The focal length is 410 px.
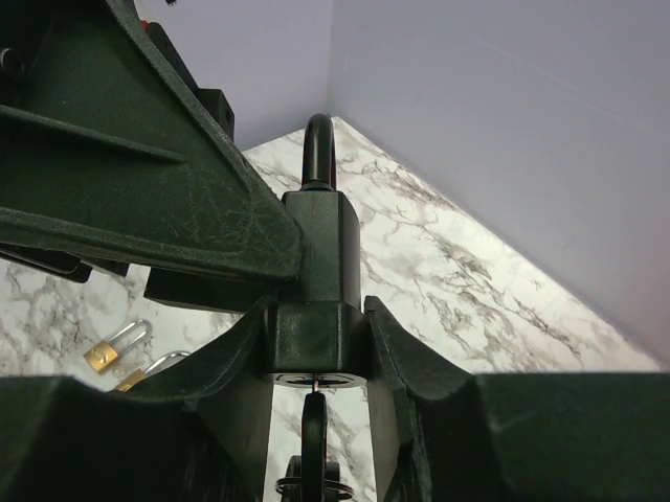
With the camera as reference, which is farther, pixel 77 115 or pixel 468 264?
pixel 468 264

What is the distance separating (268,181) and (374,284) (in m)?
0.255

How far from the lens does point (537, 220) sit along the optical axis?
1.907 ft

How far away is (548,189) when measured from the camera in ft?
1.799

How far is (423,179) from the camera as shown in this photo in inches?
28.13

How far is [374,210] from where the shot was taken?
2.136 feet

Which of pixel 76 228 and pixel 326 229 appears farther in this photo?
pixel 326 229

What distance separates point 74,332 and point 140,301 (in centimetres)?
7.8

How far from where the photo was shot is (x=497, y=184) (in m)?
0.607

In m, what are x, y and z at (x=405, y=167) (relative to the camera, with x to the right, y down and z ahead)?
(0.120, -0.152, 0.730)

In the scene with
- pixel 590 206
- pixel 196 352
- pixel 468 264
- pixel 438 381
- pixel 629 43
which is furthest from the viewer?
pixel 468 264

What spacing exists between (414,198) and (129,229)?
622 millimetres

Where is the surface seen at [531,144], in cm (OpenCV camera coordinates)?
(25.6, -14.3, 53.9)

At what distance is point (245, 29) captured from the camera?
2.030ft

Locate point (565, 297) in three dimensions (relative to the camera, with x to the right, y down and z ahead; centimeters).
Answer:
(32.1, 6.2, 57.4)

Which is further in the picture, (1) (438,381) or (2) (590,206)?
(2) (590,206)

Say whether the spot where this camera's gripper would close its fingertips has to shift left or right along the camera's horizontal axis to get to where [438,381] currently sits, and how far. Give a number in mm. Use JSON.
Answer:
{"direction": "right", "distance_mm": 24}

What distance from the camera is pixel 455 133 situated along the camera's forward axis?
624mm

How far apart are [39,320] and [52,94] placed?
49.5 cm

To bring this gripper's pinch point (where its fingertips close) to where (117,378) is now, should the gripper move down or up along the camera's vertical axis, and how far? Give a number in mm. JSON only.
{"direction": "down", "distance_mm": 118}

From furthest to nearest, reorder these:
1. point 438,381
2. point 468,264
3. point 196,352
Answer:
1. point 468,264
2. point 196,352
3. point 438,381

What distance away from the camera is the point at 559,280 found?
0.592 meters

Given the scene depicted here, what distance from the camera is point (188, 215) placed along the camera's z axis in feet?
0.292

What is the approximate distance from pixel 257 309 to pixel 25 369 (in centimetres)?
46.3

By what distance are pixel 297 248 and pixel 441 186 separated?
64.0 centimetres

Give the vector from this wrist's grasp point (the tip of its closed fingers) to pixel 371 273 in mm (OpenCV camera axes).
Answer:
(52, 8, 422)

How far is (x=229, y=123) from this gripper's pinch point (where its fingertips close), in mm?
109
